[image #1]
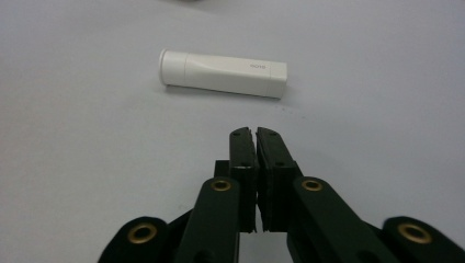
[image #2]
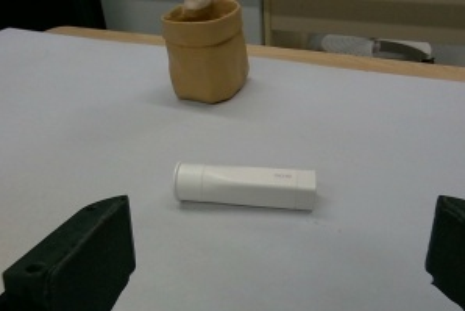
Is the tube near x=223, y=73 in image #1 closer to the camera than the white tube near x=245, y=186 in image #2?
Yes
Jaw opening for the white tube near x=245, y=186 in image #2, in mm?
Approx. 25 millimetres
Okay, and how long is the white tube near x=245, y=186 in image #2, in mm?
Approx. 87 millimetres
